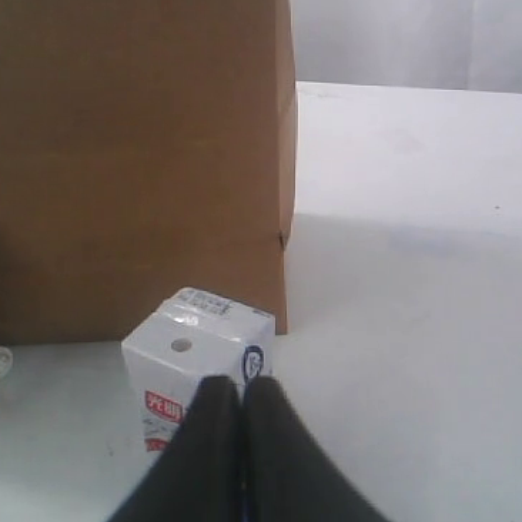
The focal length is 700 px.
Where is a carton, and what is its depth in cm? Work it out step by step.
Position in the image: (188, 361)
Opposite edges: (135, 395), (253, 308)
Size in pixels = sqrt((253 - 135)^2 + (395 - 308)^2) = 147 px
Real size ≈ 5.9 cm
Depth = focal length * real size / size in pixels = 700 * 5.9 / 147 = 28.1 cm
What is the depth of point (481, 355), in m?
0.39
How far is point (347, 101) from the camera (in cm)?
69.0
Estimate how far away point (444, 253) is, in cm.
46.9
